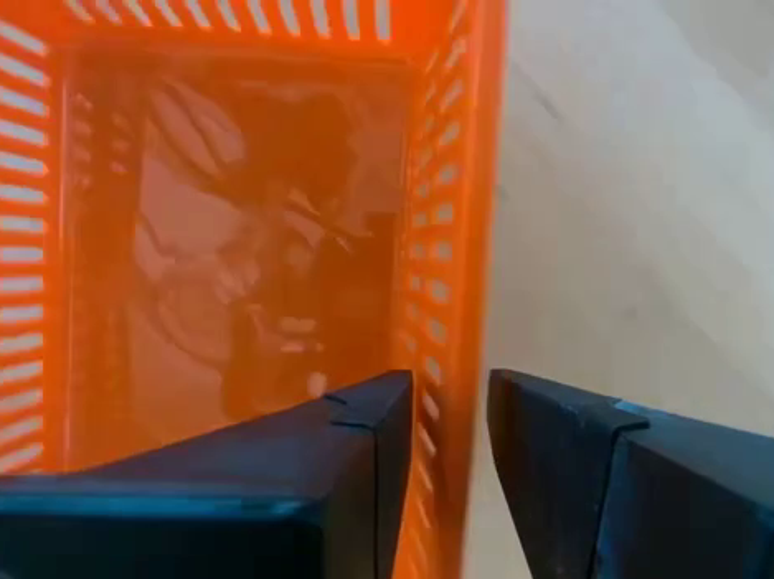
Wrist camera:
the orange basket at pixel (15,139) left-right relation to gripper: left
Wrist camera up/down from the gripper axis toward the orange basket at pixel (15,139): up
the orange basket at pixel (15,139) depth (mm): 136
